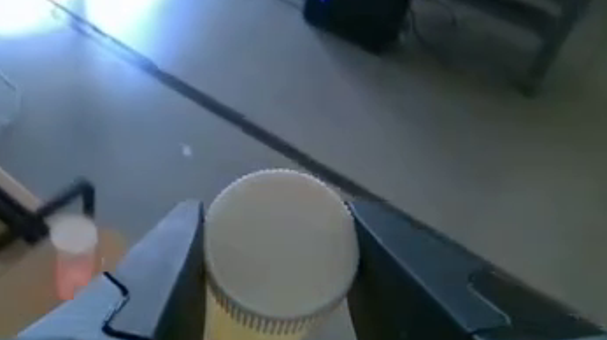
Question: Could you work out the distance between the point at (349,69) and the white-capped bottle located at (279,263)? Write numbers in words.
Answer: Two hundred sixty-three centimetres.

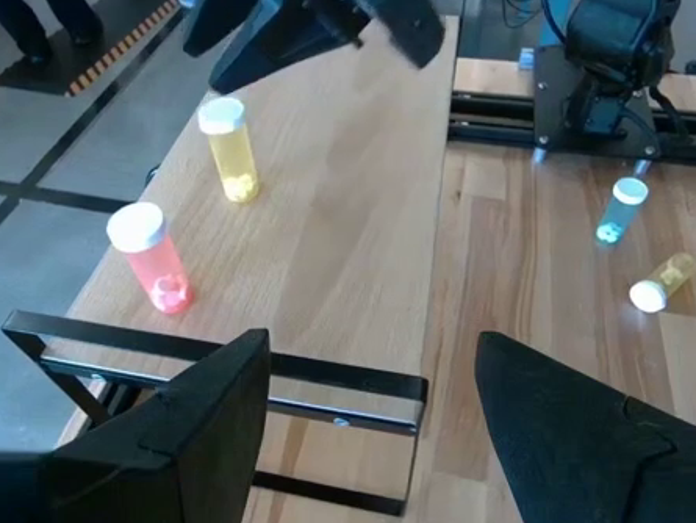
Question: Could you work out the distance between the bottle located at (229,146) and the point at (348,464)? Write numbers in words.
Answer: Twenty-four centimetres.

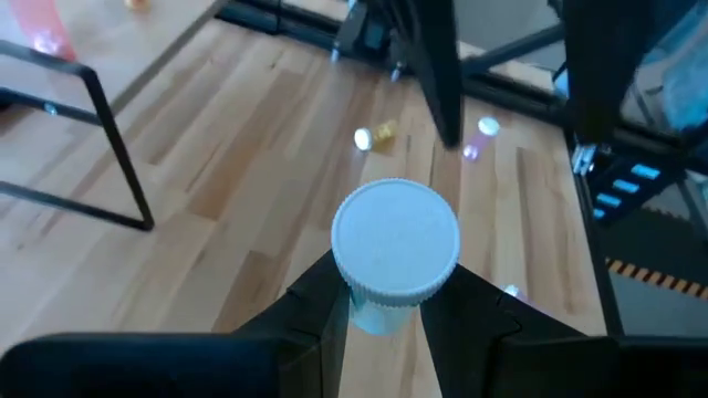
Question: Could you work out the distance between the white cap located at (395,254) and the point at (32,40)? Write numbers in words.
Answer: Thirty-three centimetres.

